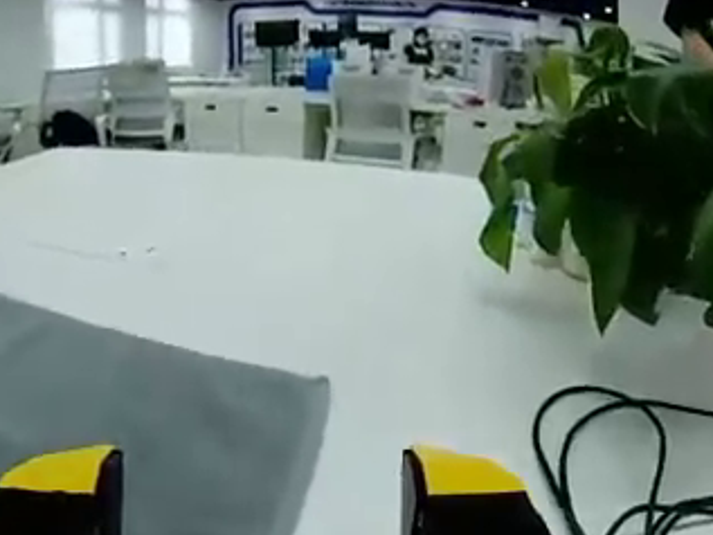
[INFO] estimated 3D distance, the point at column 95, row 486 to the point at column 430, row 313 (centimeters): 39.6
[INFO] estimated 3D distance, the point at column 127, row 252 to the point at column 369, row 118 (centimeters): 231.9
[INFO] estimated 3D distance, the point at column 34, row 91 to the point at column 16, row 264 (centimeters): 440.5
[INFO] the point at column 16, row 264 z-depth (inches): 18.1
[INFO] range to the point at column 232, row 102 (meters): 2.681
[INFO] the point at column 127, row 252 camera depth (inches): 20.4
